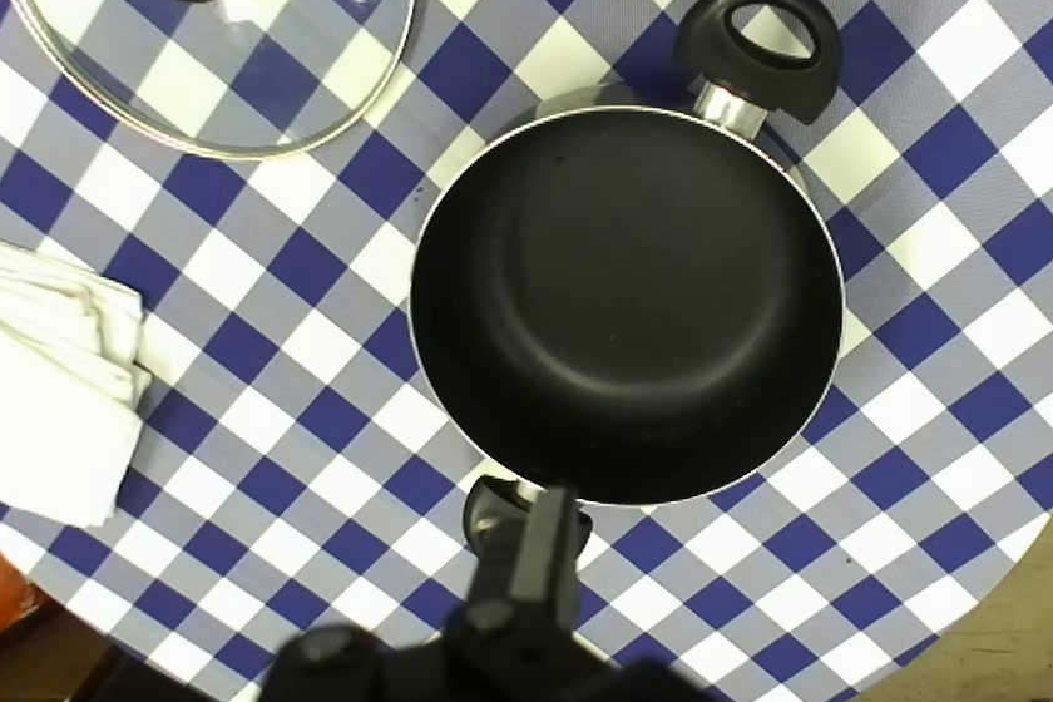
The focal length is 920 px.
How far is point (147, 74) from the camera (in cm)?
56.0
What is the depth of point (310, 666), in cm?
10.3
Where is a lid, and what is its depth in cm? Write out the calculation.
Position in the image: (235, 58)
Endpoints: (57, 62), (396, 62)
Span in pixels = 396 − 57 = 339 px
Physical span ≈ 20.8 cm
Distance from the camera = focal length × physical span ÷ span in pixels = 920 × 20.8 ÷ 339 = 56.4 cm
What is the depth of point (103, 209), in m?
0.607
